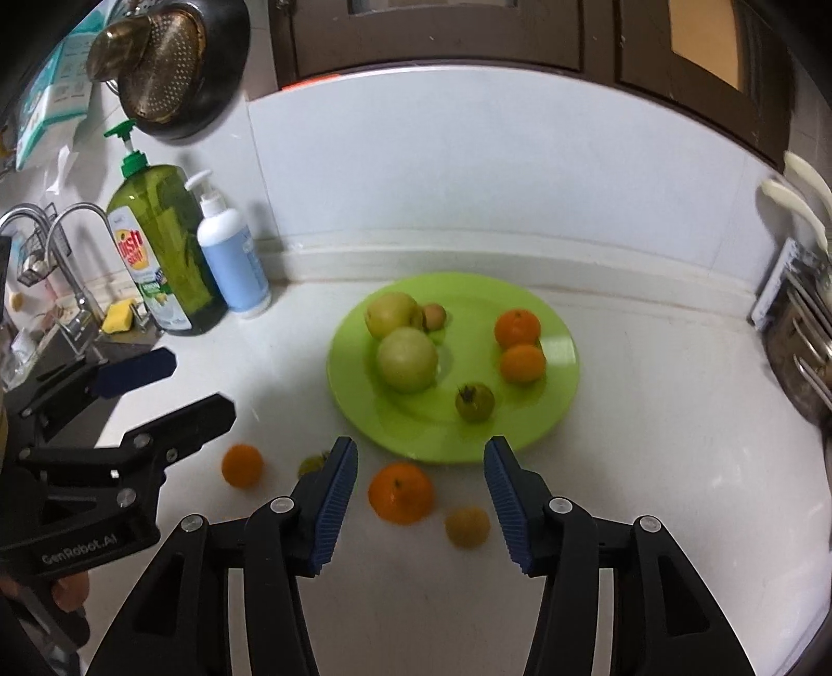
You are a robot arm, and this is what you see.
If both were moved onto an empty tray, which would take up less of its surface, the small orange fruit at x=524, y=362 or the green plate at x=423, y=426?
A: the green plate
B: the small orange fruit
B
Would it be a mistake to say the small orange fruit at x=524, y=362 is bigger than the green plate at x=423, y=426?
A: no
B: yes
B
